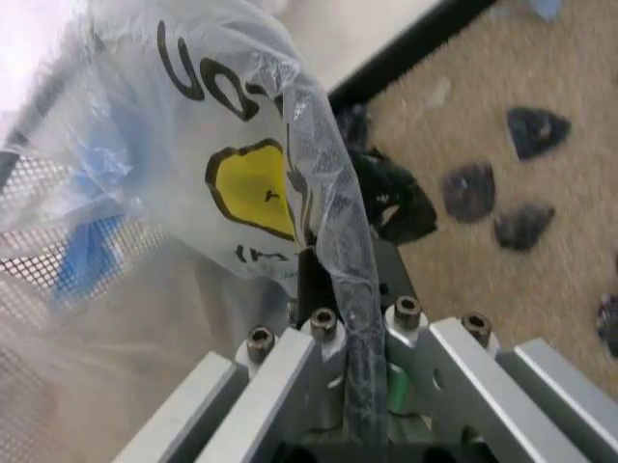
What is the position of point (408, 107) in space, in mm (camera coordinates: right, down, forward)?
(149, -135, 450)

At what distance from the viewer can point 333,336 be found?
91mm

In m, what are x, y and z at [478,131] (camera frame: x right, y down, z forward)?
(0.215, -0.094, 0.386)

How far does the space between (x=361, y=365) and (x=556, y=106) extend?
15.40 inches

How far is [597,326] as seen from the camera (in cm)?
27.7

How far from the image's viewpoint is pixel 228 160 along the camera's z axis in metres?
0.143

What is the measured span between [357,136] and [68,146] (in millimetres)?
389

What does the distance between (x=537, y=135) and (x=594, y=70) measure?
0.073m

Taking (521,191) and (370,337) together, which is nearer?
(370,337)

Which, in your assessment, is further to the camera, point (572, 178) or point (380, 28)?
point (380, 28)

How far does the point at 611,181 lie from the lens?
301 mm

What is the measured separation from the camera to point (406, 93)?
0.460 metres

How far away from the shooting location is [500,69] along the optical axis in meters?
0.393

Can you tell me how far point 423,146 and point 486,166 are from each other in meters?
0.081

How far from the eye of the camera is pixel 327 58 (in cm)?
44.1

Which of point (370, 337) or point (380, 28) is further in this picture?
point (380, 28)

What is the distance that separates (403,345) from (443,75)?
0.427 meters

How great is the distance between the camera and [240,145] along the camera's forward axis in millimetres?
134

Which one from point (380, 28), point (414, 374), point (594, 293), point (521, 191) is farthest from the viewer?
point (380, 28)

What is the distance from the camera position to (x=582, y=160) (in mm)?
318

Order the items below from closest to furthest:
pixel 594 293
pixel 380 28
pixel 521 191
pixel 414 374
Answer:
1. pixel 414 374
2. pixel 594 293
3. pixel 521 191
4. pixel 380 28

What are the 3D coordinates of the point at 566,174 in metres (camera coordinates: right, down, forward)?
(0.273, -0.046, 0.323)

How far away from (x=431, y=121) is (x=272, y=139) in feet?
1.187
